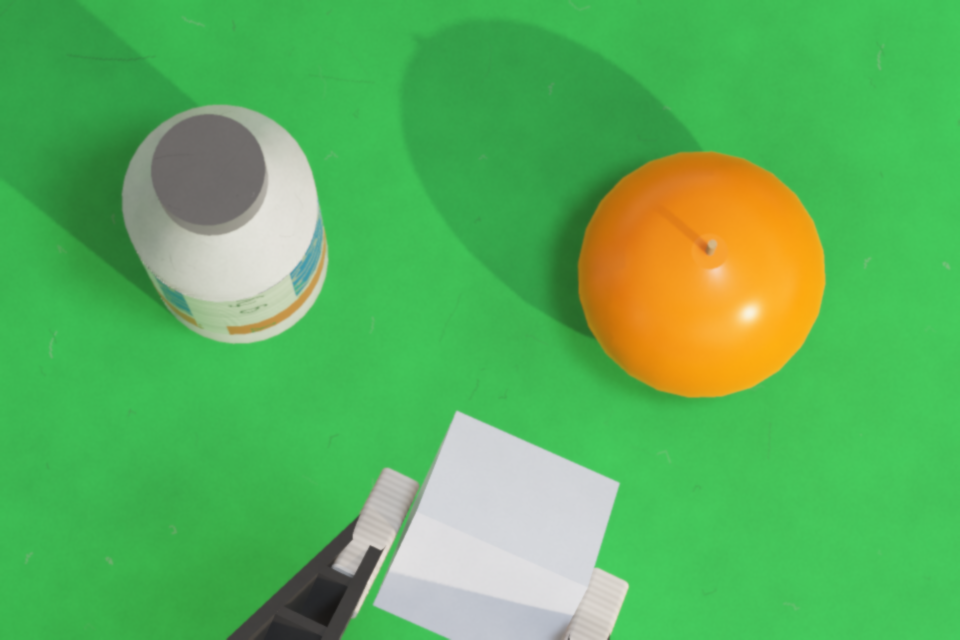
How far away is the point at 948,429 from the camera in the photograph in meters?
0.908

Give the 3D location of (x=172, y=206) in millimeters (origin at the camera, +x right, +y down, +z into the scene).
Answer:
(-80, -30, 802)

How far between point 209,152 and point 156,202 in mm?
25

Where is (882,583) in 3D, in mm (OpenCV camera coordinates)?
(118, 77, 900)

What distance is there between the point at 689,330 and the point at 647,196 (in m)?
0.040

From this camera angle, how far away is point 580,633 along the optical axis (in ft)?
2.184

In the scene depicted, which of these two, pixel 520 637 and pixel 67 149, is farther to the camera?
pixel 67 149

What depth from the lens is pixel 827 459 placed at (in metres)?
0.906

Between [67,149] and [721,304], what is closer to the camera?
[721,304]

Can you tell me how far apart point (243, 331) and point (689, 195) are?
13.7 centimetres

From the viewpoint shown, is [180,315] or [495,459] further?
[180,315]

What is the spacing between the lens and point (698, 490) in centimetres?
90.4

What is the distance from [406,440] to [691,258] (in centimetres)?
11.1

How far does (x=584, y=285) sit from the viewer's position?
2.866 ft

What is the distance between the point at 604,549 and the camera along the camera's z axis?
35.48 inches

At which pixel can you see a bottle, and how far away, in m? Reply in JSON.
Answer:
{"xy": [227, 222], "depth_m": 0.802}

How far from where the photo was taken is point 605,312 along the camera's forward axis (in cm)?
86.5

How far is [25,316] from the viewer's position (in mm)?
913
